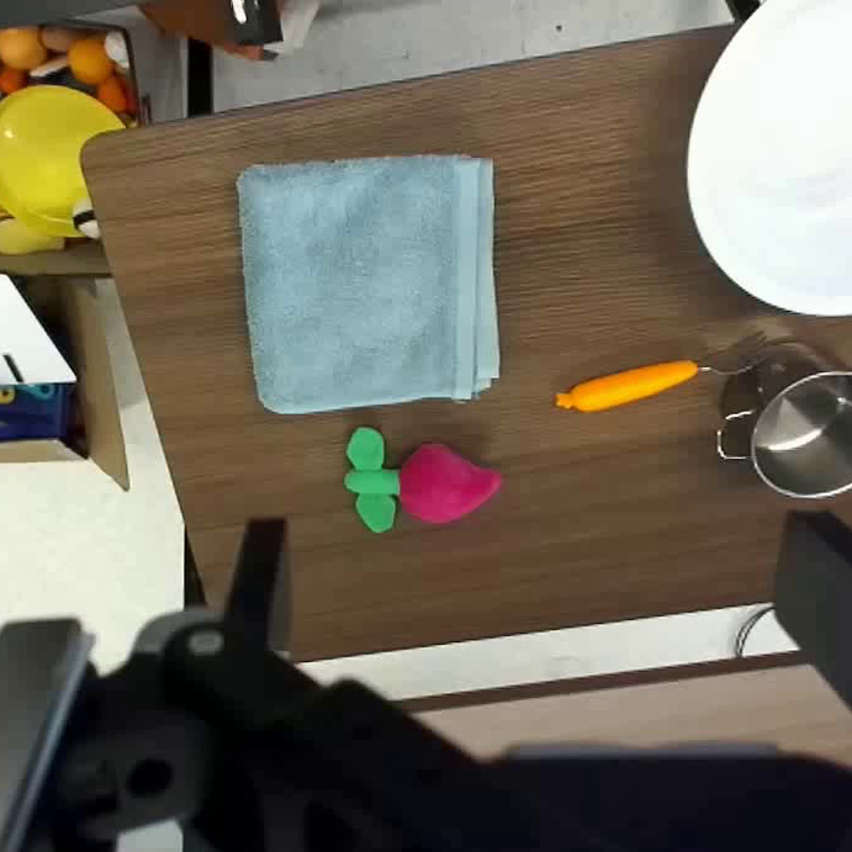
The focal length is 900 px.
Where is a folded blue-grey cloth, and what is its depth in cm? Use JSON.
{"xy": [370, 284], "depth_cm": 61.2}
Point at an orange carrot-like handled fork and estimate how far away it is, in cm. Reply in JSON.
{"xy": [629, 386], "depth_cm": 64.7}
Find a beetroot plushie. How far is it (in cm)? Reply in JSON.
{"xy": [445, 483], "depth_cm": 65.8}
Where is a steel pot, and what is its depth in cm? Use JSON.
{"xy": [823, 434], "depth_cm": 64.2}
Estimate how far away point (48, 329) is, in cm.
123.9
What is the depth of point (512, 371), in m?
0.657
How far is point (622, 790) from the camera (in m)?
0.093
